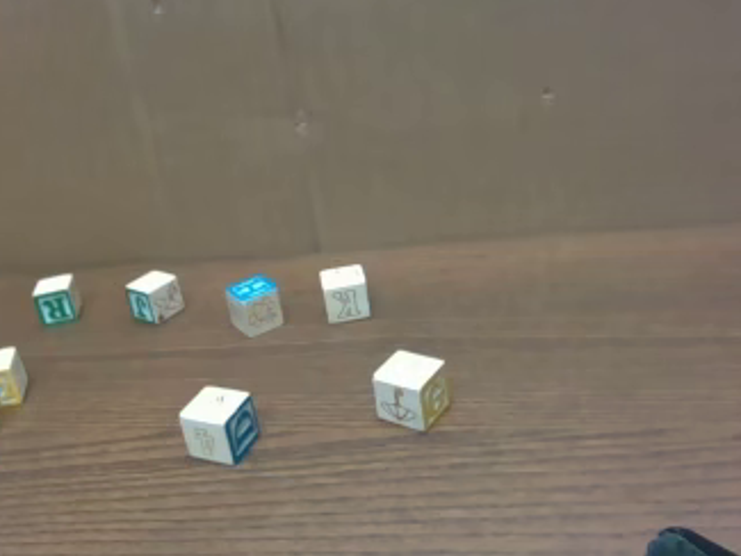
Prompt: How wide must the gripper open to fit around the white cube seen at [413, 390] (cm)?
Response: About 4.2 cm.

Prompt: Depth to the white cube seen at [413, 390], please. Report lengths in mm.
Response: About 395 mm.

